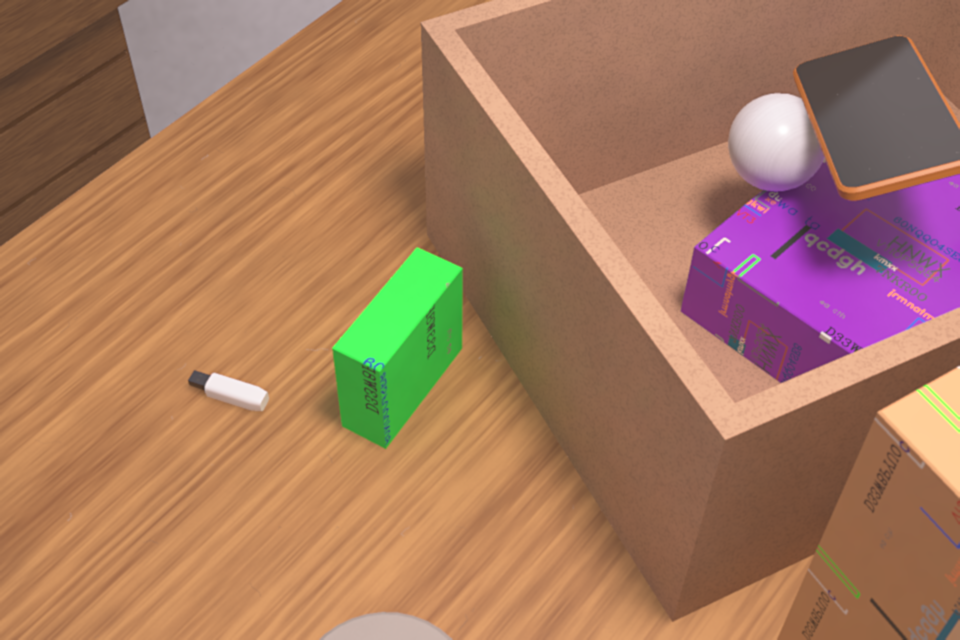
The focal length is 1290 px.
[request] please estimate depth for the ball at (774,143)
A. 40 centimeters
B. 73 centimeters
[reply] B.
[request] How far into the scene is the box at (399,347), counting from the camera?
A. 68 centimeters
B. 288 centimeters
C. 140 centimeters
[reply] A.
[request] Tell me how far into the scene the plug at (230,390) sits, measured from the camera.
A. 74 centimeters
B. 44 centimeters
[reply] A.
